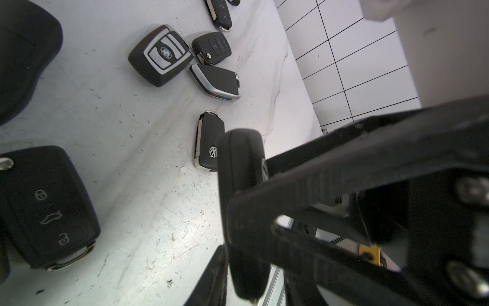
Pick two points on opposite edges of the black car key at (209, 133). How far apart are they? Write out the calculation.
Physical size: about 6.9 cm
Endpoints: (203, 169), (213, 112)
Apparent size = sqrt((213 - 203)^2 + (169 - 112)^2) = 58 px
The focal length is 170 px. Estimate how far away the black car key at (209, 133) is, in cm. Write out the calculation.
Depth = focal length * physical size / apparent size = 170 * 6.9 / 58 = 20.2 cm
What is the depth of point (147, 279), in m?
0.139
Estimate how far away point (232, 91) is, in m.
0.241
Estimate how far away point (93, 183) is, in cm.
12.5
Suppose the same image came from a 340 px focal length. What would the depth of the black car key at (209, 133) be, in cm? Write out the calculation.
Depth = focal length * physical size / apparent size = 340 * 6.9 / 58 = 40.4 cm
